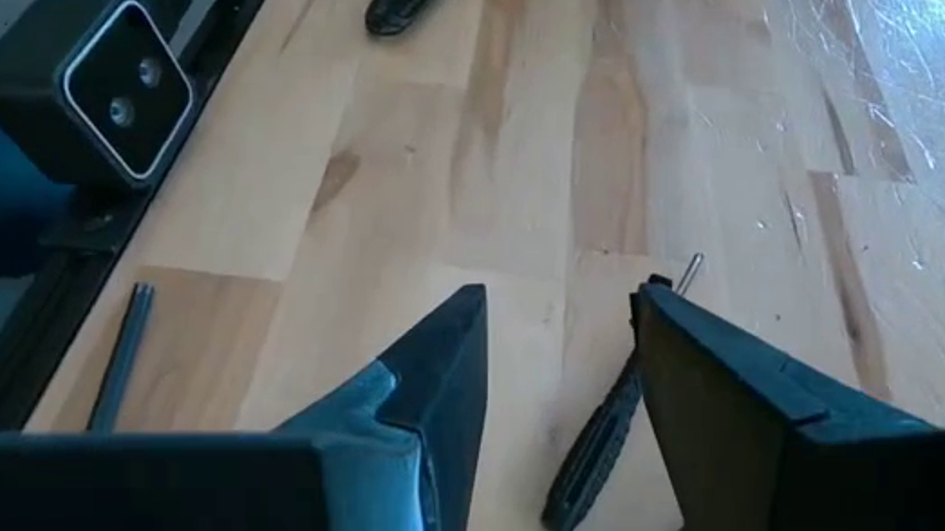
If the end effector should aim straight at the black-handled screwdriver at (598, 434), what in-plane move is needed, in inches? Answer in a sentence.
Move 0.5 inches right and 2.2 inches down to align with the black-handled screwdriver at (598, 434).
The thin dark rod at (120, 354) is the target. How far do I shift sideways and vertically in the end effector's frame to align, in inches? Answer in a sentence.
It's 4.7 inches left and 1.6 inches down in the gripper's frame.
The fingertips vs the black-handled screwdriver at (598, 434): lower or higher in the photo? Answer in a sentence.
In the photo, the fingertips appear higher than the black-handled screwdriver at (598, 434).
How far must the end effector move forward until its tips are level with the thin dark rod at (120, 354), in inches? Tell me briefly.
The thin dark rod at (120, 354): 1.6 inches.
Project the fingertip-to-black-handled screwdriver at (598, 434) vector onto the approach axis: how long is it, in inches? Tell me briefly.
Something like 1.1 inches.
